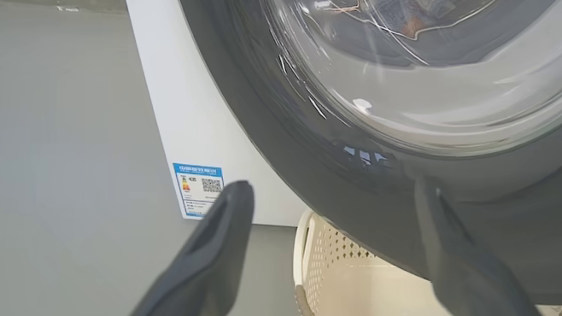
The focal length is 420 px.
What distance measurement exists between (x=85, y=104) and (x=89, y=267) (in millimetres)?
385

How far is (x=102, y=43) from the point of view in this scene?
1.032 m

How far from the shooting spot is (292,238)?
0.639 meters

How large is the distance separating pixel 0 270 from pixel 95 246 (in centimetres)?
11.8

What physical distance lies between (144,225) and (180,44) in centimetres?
32.5

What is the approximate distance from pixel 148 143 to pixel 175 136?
0.274m

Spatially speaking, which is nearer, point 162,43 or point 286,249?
point 162,43

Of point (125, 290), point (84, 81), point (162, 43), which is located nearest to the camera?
point (162, 43)

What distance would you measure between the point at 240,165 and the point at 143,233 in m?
0.202

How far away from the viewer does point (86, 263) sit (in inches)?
24.76

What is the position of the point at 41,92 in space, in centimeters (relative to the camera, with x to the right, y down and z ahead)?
(-47.8, -13.4, 90.5)

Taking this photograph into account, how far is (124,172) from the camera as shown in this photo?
2.464 feet

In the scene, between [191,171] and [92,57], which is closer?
[191,171]

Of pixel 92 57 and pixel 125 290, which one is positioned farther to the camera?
pixel 92 57

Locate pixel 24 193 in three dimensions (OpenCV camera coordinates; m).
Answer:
(-0.400, 0.053, 0.727)

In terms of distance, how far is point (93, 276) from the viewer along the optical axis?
61.4 centimetres

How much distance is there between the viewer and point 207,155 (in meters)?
0.560

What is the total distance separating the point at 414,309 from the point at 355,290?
8.0 cm

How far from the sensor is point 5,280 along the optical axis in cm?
61.7

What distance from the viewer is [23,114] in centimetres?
86.4

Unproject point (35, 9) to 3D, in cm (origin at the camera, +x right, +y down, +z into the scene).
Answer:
(-63.3, -38.6, 114.1)

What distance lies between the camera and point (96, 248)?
646 mm

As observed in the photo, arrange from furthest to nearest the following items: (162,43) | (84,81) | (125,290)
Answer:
(84,81) > (125,290) > (162,43)
